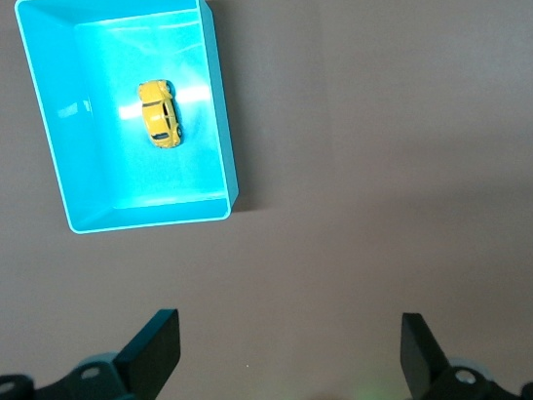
What's the actual width across the yellow beetle car?
A) 0.5 in B) 1.9 in C) 1.0 in
B
